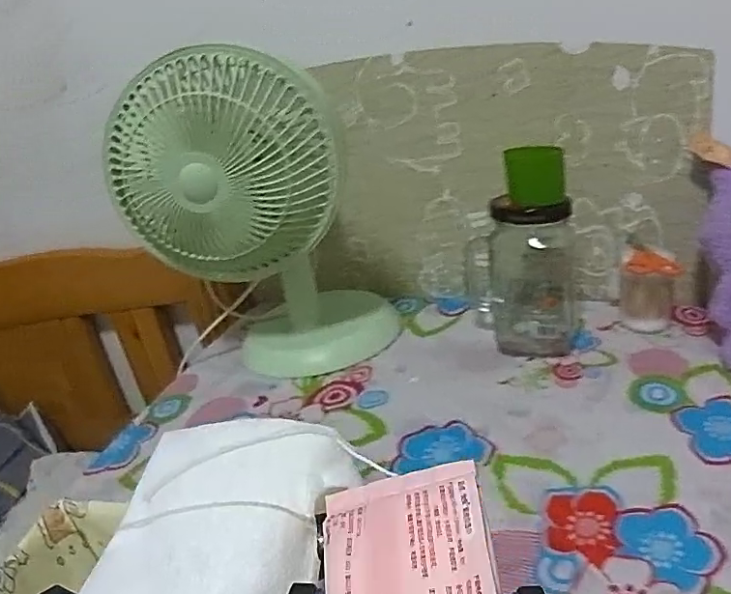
The camera sees the spot at (x=359, y=237) at a depth of 697 mm.
In this image, the spot at (x=49, y=325) is behind the spot at (x=202, y=88) by roughly 450 mm.
The spot at (x=359, y=237) and the spot at (x=671, y=376) are 380 mm apart.
Measured in 3D, the distance from the spot at (x=202, y=88) to the spot at (x=49, y=325) is 625 mm.
In camera coordinates, the spot at (x=581, y=439) has a depth of 403 mm.
The spot at (x=293, y=106) sits 446 mm from the camera.
The distance from the camera to the spot at (x=393, y=141) minus the distance to the spot at (x=671, y=376) comes out to 179 mm.
